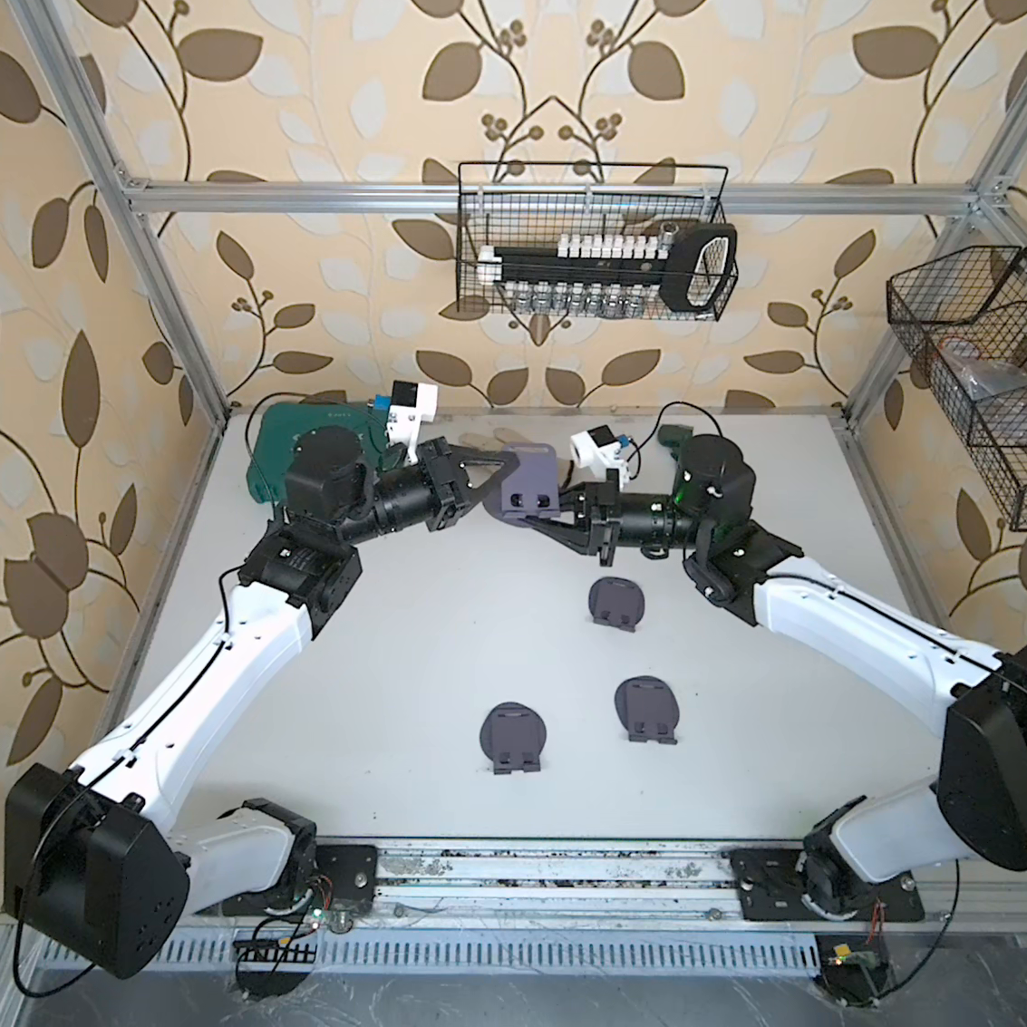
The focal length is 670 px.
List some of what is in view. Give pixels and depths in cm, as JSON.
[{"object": "aluminium front rail", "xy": [411, 888], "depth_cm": 77.1}, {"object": "socket set in basket", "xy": [688, 266], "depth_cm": 84.0}, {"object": "plastic bag in basket", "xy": [1013, 405], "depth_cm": 71.3}, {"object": "grey phone stand", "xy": [645, 706], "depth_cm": 88.0}, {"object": "grey phone stand", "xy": [512, 736], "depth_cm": 85.5}]
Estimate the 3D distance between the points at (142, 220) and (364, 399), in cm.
44.4
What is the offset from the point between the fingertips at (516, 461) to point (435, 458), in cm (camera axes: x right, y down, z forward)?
-7.6, -0.2, -6.9
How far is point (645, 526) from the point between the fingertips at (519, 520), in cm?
13.0
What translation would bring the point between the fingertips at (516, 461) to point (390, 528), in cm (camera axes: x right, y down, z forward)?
-11.9, 6.4, -5.7
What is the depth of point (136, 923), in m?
0.408
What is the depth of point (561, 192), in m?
0.915
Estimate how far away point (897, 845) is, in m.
0.575
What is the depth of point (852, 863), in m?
0.630
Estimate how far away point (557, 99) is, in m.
0.851
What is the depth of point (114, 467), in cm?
96.1
